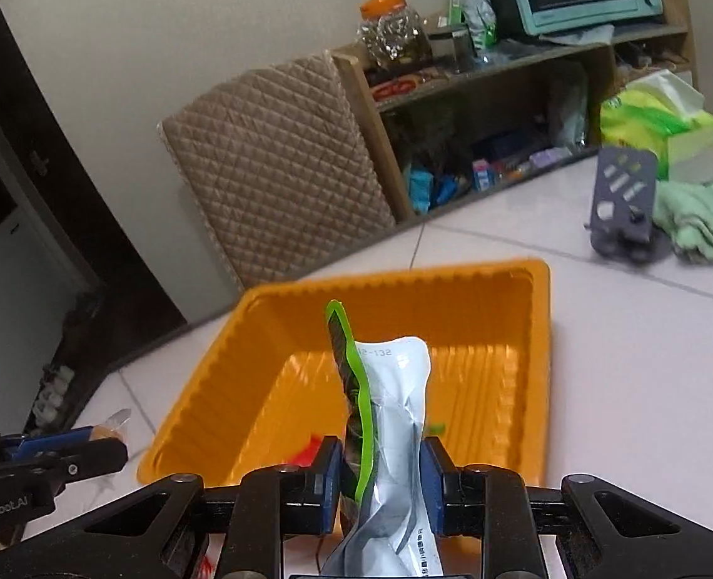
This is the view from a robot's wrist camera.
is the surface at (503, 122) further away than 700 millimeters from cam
yes
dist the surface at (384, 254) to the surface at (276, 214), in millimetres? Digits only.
636
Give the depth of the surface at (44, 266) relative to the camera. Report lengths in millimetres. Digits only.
2527
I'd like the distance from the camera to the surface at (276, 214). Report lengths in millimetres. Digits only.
1116
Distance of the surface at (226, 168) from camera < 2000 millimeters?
yes
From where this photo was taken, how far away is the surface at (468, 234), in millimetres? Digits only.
505
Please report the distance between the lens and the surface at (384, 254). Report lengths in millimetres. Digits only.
538
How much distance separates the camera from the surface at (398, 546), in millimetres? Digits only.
111
